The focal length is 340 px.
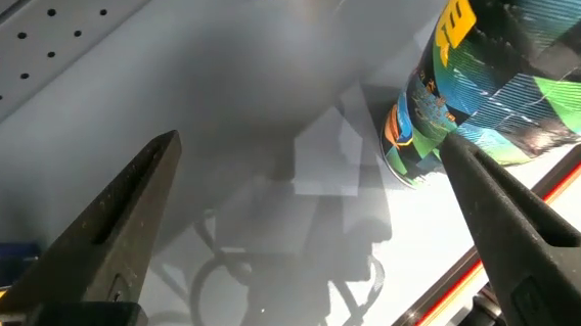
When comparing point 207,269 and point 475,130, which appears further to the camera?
point 207,269

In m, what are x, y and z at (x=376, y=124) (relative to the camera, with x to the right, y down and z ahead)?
(0.054, -0.024, 0.211)

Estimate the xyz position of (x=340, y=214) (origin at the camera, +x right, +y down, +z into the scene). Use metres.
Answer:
(0.029, 0.031, 0.201)

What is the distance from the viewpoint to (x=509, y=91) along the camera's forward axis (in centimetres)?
9.5

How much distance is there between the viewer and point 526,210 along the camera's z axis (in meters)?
0.088

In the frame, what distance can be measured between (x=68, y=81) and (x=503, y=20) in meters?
0.262

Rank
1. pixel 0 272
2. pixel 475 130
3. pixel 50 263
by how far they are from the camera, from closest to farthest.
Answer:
pixel 50 263
pixel 475 130
pixel 0 272

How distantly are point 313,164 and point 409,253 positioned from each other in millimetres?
76

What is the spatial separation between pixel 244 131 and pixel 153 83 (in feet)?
0.247

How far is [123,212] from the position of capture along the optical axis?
0.088m

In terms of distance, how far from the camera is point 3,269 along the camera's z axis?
18.2 cm

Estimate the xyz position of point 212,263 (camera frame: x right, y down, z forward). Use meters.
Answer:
(-0.047, 0.060, 0.201)

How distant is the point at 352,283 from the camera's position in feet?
0.630

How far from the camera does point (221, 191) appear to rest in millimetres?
210

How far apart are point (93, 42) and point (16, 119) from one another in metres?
0.077

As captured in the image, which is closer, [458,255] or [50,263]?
[50,263]

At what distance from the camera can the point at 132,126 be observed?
0.225 meters

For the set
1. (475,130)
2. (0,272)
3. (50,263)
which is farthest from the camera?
(0,272)

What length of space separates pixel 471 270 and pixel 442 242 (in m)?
0.021

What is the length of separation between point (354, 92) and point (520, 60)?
133 millimetres

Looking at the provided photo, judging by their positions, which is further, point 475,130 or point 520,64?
point 475,130

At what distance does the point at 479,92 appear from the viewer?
102 mm

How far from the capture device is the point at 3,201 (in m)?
0.223
